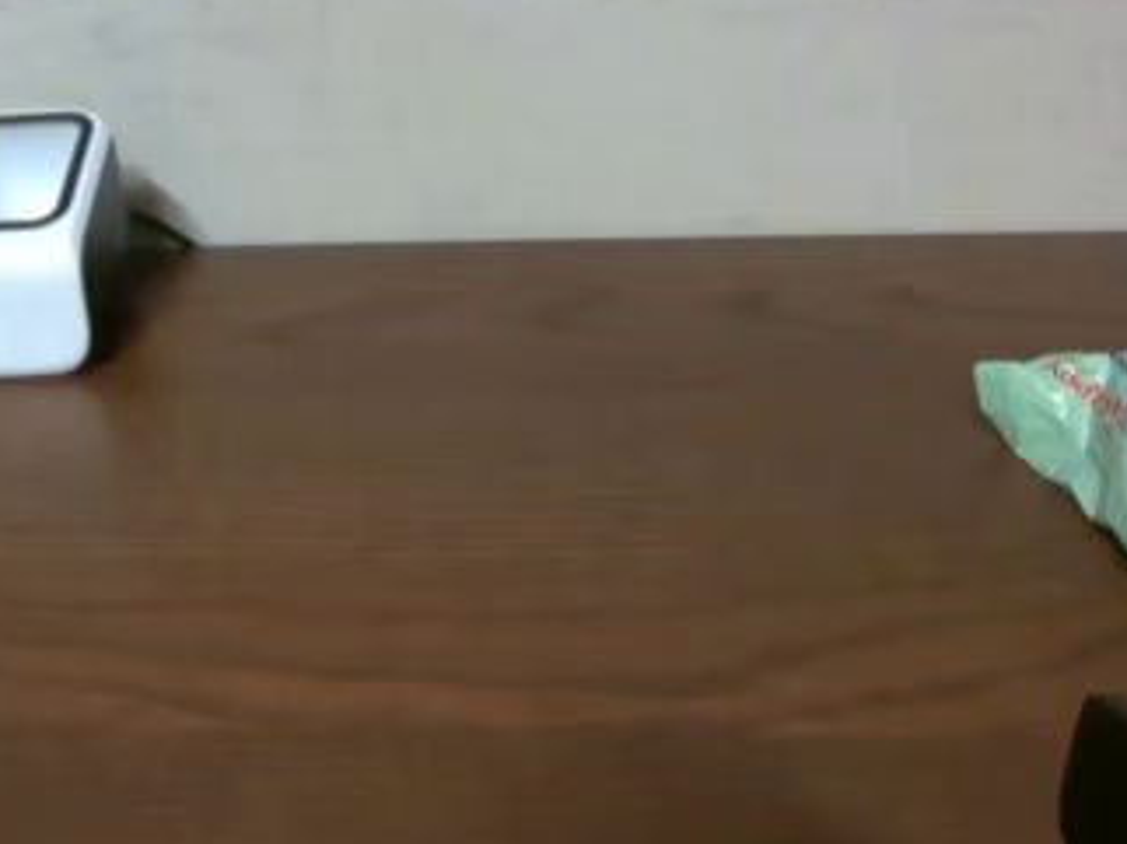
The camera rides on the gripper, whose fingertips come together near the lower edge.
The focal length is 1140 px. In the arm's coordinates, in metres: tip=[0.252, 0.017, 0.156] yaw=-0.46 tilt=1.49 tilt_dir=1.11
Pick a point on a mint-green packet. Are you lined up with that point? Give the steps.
Mint-green packet: at (1062, 400)
Going straight down, the gripper lands: below the picture
Gap right in the picture ≈ 0.209 m
Gap up in the picture ≈ 0.289 m
Picture right, in the arm's axes = (cos(yaw), sin(yaw)) = (cos(-0.46), sin(-0.46)) = (0.896, -0.444)
Picture up, in the arm's axes = (-sin(yaw), cos(yaw)) = (0.444, 0.896)
Move = gap right × picture right + gap up × picture up = 0.209 × (0.896, -0.444) + 0.289 × (0.444, 0.896) = (0.316, 0.166) m
New position = tip + move = (0.252, 0.017) + (0.316, 0.166) = (0.568, 0.183) m
Distance to move = √(0.316² + 0.166²) = 0.357 m
Lined up (within 0.02 m)? 0.357 ≥ 0.02, so no
